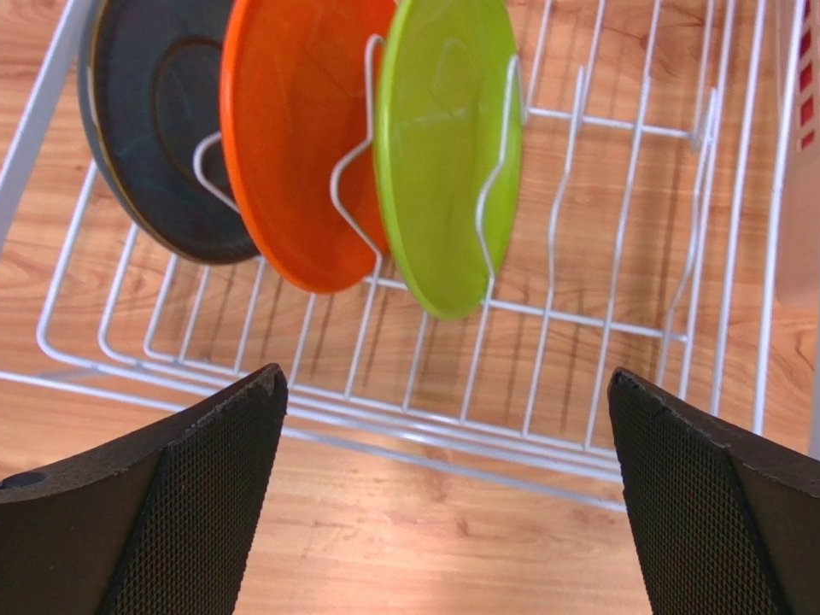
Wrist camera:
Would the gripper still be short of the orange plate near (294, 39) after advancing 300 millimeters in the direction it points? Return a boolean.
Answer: False
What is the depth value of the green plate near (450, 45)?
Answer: 214 millimeters
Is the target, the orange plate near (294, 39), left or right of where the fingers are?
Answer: Left
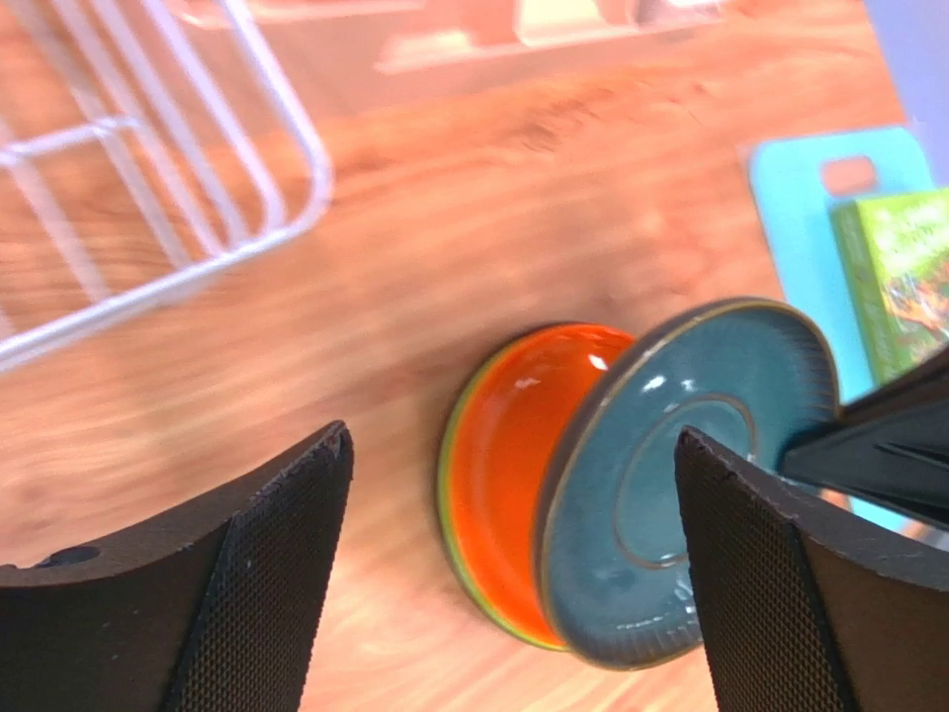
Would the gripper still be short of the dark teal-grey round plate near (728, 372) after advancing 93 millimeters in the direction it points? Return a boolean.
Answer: False
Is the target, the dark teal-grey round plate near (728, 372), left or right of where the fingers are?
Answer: Right
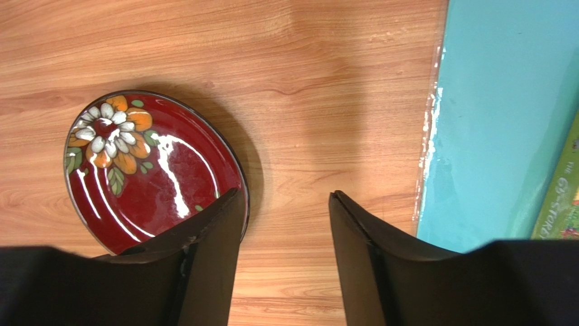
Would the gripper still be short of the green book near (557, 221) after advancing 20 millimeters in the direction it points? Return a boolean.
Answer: False
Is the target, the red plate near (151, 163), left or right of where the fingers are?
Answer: Left
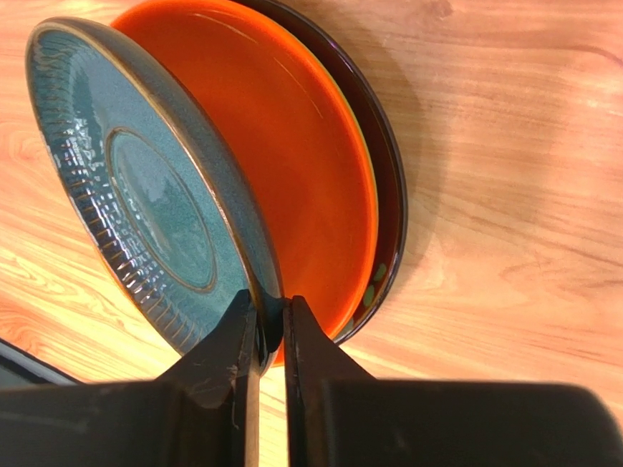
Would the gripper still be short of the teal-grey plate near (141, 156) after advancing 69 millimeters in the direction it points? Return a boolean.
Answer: False
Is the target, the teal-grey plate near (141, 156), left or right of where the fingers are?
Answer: Left
